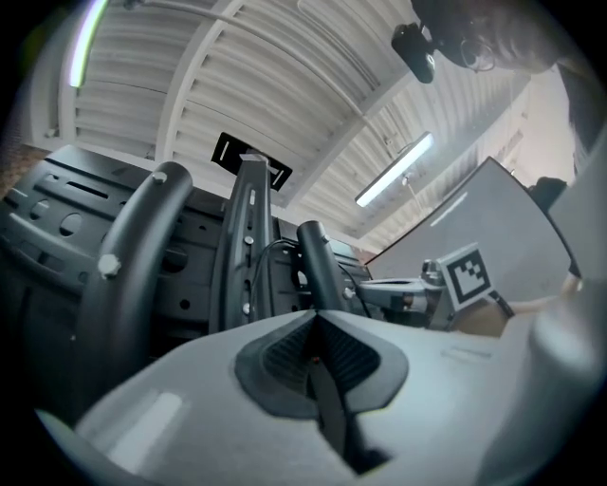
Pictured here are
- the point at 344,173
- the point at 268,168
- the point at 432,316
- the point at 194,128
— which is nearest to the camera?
the point at 432,316

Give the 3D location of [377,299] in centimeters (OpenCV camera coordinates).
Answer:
(10.3, 8.3, 18.8)

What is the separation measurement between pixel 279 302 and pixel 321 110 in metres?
1.624

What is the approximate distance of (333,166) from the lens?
1603 millimetres

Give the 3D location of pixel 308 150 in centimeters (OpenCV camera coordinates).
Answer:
(1.3, -99.9, 139.5)

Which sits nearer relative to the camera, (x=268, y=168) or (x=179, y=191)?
(x=179, y=191)

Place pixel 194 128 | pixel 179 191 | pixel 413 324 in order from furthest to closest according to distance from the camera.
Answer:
1. pixel 194 128
2. pixel 413 324
3. pixel 179 191

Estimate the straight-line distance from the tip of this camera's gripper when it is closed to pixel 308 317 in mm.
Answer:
16

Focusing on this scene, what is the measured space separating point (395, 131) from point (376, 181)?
2.431ft

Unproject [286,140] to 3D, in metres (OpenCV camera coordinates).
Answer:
(-0.207, -1.031, 1.252)

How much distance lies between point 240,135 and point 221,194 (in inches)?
23.48

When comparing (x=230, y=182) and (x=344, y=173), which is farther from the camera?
(x=344, y=173)

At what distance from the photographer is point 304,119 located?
3.674ft

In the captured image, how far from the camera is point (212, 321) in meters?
0.102

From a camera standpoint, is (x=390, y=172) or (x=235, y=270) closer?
(x=235, y=270)

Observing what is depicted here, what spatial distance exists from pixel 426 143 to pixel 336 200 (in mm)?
1356

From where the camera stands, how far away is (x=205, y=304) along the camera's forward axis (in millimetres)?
109

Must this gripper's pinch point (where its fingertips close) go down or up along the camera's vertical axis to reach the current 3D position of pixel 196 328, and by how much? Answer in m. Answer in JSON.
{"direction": "down", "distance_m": 0.022}

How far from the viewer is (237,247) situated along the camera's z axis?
0.162 metres

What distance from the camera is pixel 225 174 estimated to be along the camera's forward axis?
1345mm

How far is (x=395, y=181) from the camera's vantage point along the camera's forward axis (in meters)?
1.964

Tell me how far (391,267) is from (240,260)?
3.343 feet

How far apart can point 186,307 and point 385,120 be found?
2035mm

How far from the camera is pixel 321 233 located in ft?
0.733

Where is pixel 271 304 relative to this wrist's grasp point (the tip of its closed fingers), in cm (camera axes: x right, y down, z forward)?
(-4.8, 1.6, 4.0)

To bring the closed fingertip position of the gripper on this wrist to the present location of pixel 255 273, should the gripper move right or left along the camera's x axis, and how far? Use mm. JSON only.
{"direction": "left", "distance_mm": 67}

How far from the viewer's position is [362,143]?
1.408 metres
